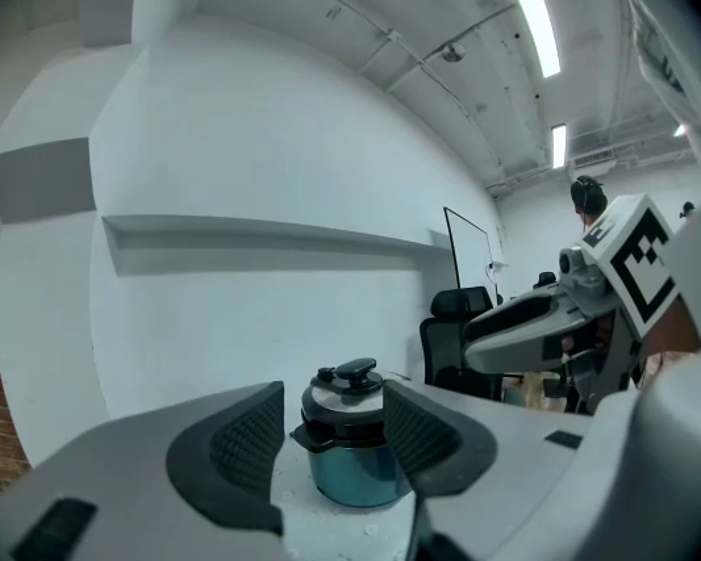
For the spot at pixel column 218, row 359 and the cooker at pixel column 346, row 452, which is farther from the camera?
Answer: spot at pixel column 218, row 359
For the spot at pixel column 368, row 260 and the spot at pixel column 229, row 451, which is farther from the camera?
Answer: spot at pixel column 368, row 260
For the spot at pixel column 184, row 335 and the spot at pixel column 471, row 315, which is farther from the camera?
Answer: spot at pixel column 471, row 315
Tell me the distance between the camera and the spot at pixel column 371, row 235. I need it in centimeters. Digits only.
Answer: 99.1
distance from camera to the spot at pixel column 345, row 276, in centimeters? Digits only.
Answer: 102.7
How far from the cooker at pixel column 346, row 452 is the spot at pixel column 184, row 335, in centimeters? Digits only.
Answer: 61.6
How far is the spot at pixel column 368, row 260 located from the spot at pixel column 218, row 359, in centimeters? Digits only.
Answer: 90.5
